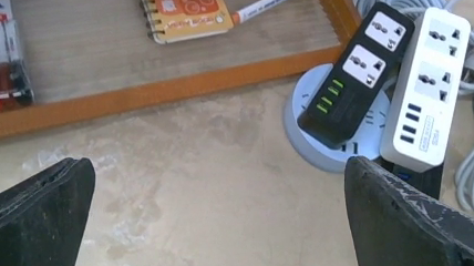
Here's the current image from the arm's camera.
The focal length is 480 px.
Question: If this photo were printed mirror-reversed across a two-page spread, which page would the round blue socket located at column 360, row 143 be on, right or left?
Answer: left

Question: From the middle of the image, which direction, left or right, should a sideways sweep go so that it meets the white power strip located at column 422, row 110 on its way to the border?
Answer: right

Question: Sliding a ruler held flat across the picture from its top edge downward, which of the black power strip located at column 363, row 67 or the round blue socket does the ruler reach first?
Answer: the black power strip

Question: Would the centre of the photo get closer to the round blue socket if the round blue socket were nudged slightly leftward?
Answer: yes

